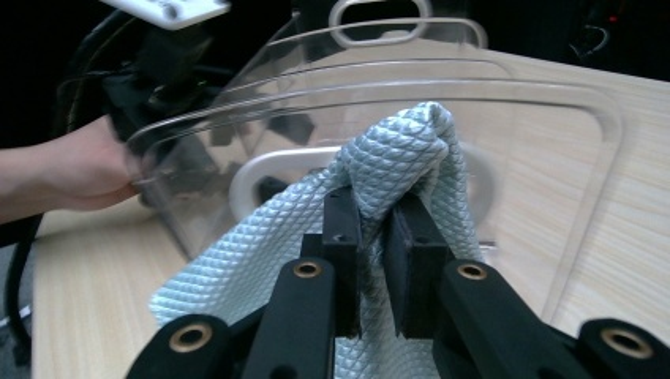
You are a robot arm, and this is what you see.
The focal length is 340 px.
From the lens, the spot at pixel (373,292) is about 92 millimetres away.
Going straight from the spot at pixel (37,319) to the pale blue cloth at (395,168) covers 280 millimetres.
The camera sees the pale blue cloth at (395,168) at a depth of 87 millimetres.
